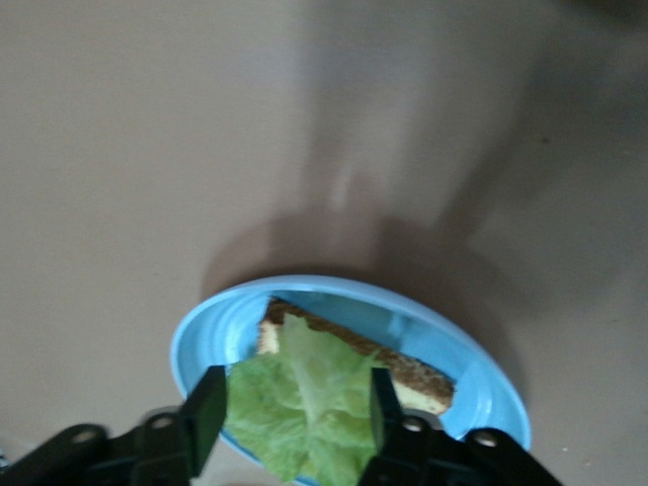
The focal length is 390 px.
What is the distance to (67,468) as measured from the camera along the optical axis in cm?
9.5

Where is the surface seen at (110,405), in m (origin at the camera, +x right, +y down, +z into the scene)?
(-0.200, 0.150, 0.361)

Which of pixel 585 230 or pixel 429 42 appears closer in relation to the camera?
pixel 429 42

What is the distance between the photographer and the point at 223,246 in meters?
0.204

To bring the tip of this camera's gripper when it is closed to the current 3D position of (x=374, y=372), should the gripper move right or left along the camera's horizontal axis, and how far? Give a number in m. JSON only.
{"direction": "right", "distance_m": 0.029}

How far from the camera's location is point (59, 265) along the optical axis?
255 millimetres

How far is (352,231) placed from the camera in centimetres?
17.8

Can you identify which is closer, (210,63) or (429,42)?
(429,42)

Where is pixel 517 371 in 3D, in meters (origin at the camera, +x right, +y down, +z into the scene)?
(0.098, 0.065, 0.199)

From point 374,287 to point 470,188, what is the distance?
63mm

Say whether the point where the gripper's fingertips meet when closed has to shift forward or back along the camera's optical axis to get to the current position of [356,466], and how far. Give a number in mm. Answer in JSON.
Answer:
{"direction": "forward", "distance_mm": 20}

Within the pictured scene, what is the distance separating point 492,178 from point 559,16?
0.054 m

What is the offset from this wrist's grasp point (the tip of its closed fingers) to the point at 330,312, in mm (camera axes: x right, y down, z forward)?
(13, -26, 34)

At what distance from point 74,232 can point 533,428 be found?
0.289 meters

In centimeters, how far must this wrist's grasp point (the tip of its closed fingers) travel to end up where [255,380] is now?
5.0

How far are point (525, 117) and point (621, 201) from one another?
48 millimetres

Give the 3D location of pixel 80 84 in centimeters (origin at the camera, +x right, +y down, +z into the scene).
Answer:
(-10.9, -7.1, 17.1)

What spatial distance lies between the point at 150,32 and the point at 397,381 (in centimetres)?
18.7

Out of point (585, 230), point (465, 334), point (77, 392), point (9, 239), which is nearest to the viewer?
point (585, 230)

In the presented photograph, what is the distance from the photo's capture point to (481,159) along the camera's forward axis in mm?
144

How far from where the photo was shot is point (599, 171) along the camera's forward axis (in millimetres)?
135

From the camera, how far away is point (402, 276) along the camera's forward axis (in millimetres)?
185

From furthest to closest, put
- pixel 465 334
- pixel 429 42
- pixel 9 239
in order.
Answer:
pixel 9 239, pixel 465 334, pixel 429 42

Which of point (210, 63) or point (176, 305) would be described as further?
point (176, 305)

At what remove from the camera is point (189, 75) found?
0.156 m

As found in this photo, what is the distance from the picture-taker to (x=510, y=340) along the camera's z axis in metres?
0.189

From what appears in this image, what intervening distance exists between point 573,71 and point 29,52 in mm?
213
